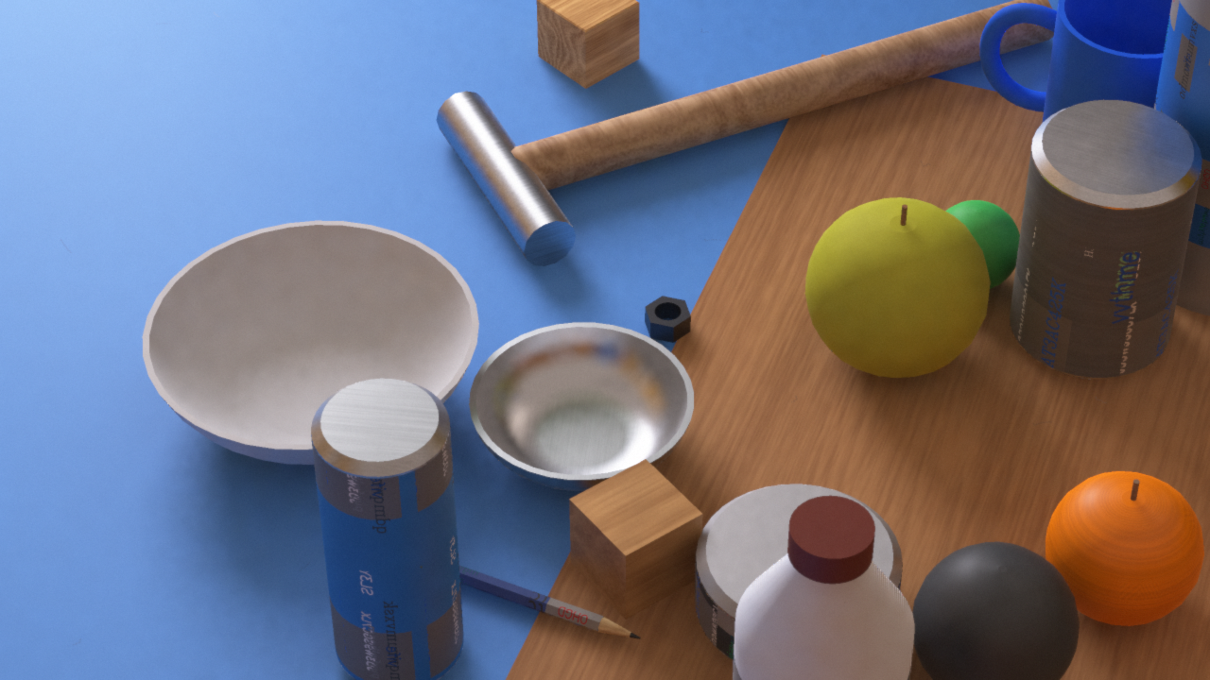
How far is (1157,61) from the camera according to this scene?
1.269 meters

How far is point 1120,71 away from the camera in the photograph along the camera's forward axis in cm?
127.5

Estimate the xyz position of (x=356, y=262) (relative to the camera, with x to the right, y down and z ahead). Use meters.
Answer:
(-0.115, -0.036, 1.260)

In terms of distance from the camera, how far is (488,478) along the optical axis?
1.194m

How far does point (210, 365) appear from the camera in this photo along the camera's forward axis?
1.232 m

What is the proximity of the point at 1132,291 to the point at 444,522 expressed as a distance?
34.0cm

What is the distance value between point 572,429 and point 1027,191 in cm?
22.8

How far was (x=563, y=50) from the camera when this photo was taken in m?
1.394

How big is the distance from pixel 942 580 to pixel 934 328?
15.7cm

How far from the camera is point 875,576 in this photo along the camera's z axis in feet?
3.140

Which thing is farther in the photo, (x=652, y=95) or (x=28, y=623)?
(x=652, y=95)

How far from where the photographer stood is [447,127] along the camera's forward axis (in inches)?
53.00

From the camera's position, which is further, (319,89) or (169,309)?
(319,89)

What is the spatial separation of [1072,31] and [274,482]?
16.99 inches

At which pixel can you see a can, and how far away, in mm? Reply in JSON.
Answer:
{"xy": [1103, 238], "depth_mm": 1174}

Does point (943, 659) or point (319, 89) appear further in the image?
point (319, 89)

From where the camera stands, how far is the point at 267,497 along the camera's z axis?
1187mm

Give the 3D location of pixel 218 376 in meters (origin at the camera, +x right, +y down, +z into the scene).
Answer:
(-0.176, 0.017, 1.231)
